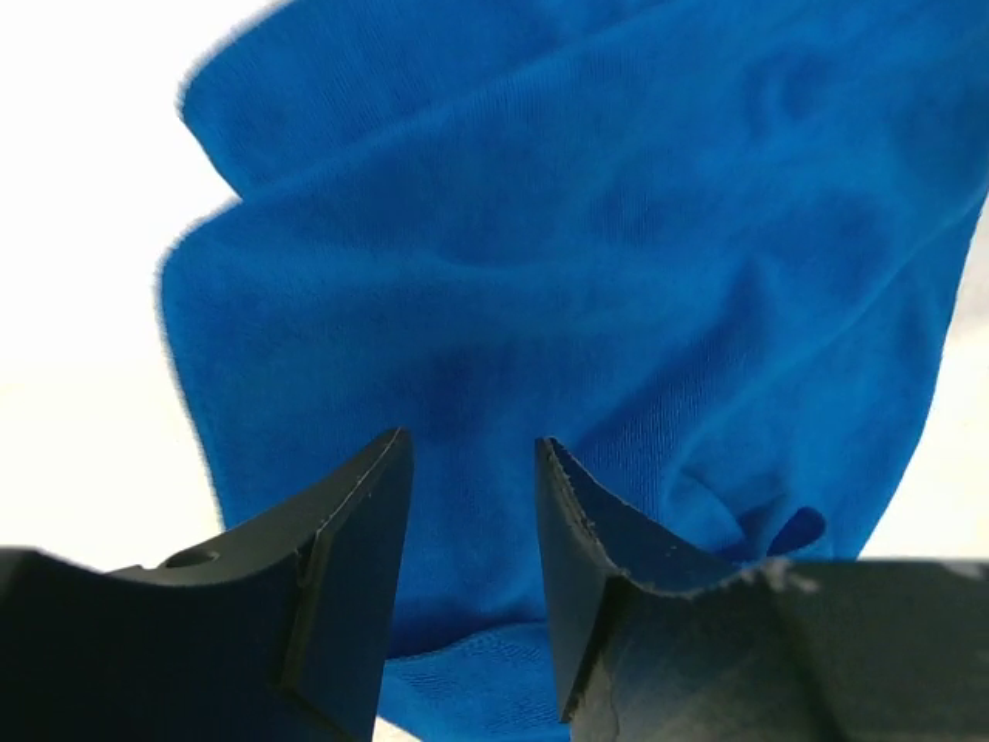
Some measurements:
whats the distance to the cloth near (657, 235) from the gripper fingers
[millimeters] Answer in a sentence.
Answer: From the end effector fingertips to the cloth near (657, 235) it is 103 mm.
